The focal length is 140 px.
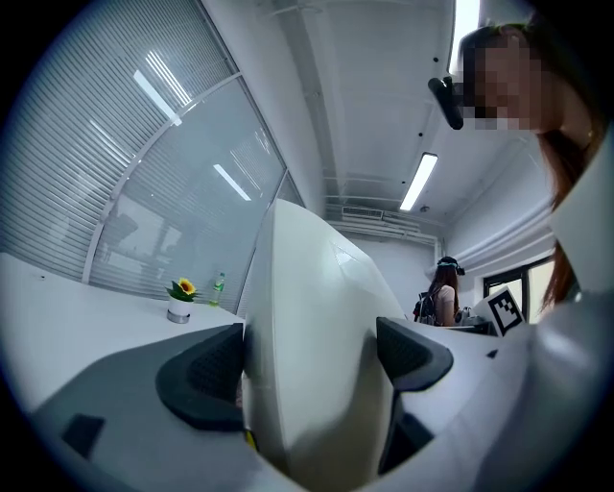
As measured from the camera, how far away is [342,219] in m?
3.261

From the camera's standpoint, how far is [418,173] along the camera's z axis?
5.084 feet

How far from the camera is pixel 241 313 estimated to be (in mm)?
1214

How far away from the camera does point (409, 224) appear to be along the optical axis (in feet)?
9.447

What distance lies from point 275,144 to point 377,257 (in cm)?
311.8

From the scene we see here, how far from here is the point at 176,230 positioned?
2.054 ft

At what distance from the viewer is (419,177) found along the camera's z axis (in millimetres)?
1590

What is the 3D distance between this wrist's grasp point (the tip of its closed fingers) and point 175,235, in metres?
0.907

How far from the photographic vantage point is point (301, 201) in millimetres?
2174

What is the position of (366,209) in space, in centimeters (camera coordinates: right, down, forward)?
(123.9, -81.4, 290.7)

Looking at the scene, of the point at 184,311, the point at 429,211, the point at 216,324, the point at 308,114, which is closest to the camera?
the point at 184,311

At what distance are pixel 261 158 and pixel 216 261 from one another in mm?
991

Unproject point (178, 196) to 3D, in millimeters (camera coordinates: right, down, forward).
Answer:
(-700, -280, 605)

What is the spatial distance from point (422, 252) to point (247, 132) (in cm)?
404.4

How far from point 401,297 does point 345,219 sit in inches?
86.53

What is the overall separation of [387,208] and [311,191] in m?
1.989

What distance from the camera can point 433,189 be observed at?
2181 mm

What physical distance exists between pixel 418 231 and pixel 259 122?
3.490 m

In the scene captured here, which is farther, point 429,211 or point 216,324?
point 429,211

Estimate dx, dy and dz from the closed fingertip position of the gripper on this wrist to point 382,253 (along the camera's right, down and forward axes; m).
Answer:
(1.788, 0.069, 3.204)

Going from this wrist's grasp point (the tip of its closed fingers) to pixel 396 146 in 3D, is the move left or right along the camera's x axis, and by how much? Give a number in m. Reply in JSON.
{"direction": "right", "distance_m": 1.390}

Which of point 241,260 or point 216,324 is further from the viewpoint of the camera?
point 241,260

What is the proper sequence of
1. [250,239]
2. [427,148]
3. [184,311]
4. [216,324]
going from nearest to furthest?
[184,311], [216,324], [250,239], [427,148]

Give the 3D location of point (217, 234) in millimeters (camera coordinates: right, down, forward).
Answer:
(-639, -93, 916)

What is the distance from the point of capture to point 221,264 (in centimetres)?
98.1

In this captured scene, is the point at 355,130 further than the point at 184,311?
Yes

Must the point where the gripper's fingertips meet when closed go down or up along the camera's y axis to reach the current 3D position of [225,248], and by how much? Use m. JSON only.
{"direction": "up", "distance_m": 0.052}
